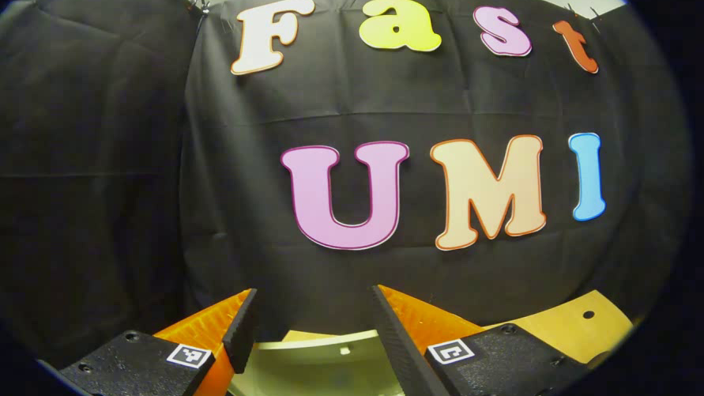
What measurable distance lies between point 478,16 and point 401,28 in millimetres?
271

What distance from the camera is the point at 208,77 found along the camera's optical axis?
56.2 cm

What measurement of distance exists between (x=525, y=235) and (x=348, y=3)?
0.876 m

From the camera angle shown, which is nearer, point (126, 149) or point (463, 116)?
point (126, 149)

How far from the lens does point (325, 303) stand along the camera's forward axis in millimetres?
636

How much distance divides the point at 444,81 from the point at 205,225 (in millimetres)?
778

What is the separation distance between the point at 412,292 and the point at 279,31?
885mm

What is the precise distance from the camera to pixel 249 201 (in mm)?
610

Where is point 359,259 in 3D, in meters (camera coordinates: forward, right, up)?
(0.604, 0.021, -0.174)

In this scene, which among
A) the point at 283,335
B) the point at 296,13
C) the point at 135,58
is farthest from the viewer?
the point at 283,335

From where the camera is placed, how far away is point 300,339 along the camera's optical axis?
65.1 centimetres

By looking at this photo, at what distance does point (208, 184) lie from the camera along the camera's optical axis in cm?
61.2

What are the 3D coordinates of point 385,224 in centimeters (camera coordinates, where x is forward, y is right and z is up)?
(58.0, 7.9, -7.0)

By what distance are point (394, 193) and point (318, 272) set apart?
0.300m

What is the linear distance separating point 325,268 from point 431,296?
0.298 metres

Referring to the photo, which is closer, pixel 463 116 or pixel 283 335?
pixel 463 116

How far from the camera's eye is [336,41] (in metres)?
0.524

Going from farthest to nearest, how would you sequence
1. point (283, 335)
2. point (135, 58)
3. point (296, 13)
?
point (283, 335) → point (296, 13) → point (135, 58)

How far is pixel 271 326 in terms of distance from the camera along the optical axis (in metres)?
0.677

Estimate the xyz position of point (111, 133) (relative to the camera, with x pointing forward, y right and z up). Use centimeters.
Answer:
(31.4, -48.9, 13.9)

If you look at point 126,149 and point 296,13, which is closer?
point 126,149

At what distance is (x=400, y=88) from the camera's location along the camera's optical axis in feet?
1.743

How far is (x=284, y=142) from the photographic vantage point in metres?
0.576
